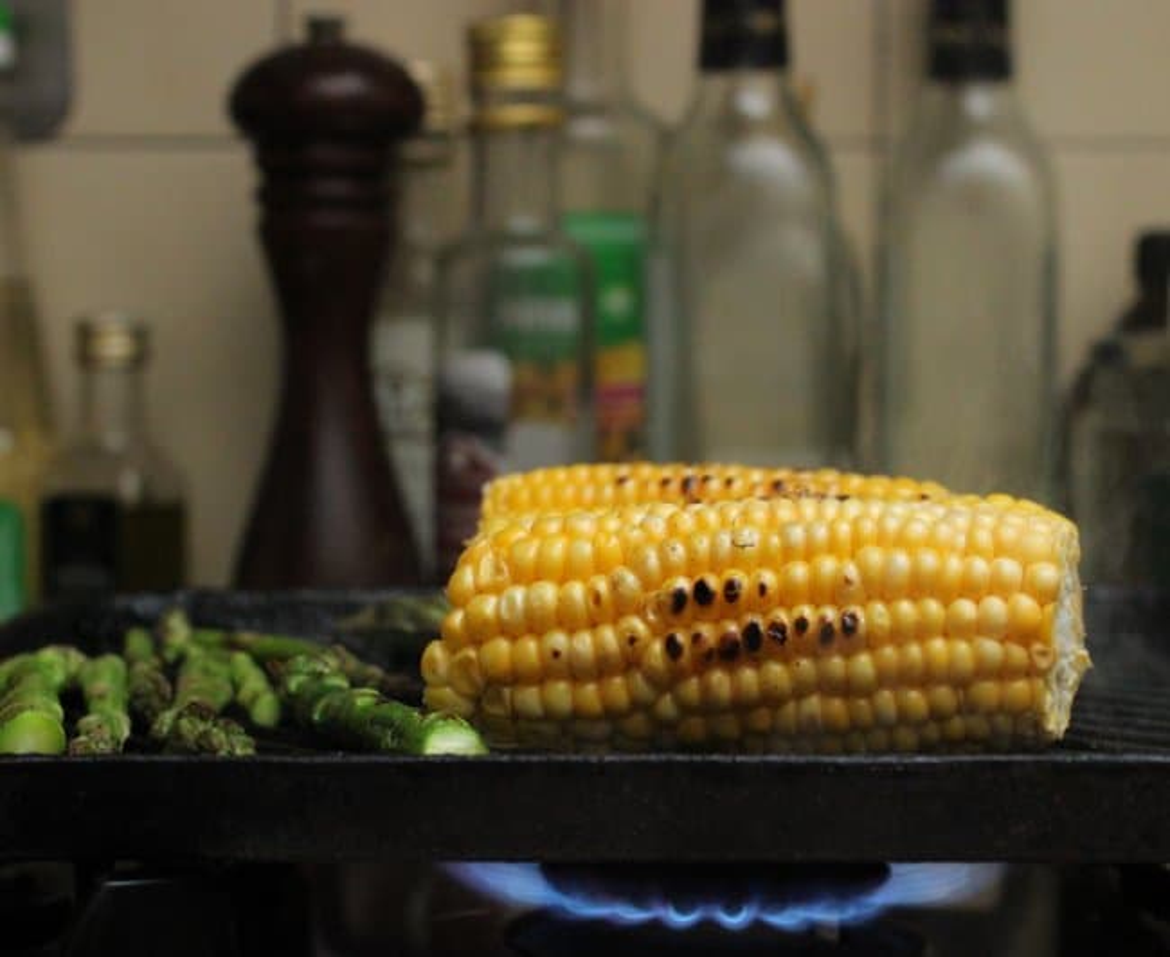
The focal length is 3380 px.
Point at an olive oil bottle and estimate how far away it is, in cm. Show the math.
Pixel: (110, 479)
Opposite edges: (110, 590), (114, 313)
Size in the image = sqrt((114 - 110)^2 + (590 - 313)^2) = 277 px
Real size: about 9.5 cm
Distance = focal length * real size / size in the image = 3380 * 9.5 / 277 = 115.9 cm
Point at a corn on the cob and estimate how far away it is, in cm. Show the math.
Pixel: (764, 617)
Opposite edges: (445, 623), (1077, 617)
Size in the image = sqrt((1077 - 445)^2 + (623 - 617)^2) = 632 px
Real size: about 15.4 cm
Distance = focal length * real size / size in the image = 3380 * 15.4 / 632 = 82.4 cm
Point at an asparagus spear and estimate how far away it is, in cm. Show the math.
Pixel: (368, 713)
Opposite edges: (281, 682), (485, 752)
Size in the image = sqrt((485 - 281)^2 + (752 - 682)^2) = 216 px
Real size: about 5.3 cm
Distance = focal length * real size / size in the image = 3380 * 5.3 / 216 = 82.9 cm
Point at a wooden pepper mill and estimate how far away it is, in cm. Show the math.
Pixel: (328, 310)
Opposite edges: (323, 18), (328, 585)
Size in the image = sqrt((328 - 323)^2 + (585 - 18)^2) = 567 px
Real size: about 18.7 cm
Distance = focal length * real size / size in the image = 3380 * 18.7 / 567 = 111.5 cm
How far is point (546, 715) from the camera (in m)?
0.830
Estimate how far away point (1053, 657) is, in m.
0.816
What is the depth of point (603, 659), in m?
0.825
